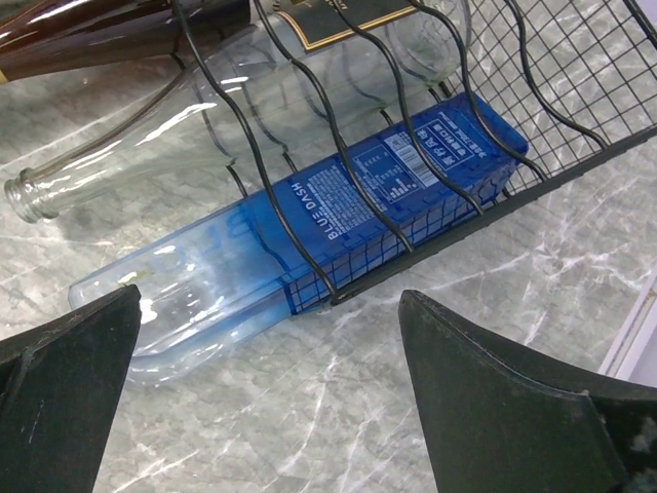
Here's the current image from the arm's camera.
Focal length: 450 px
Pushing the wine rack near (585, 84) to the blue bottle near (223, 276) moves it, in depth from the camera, closer
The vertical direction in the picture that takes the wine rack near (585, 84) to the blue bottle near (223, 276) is down.
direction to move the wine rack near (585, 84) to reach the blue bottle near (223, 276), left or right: left
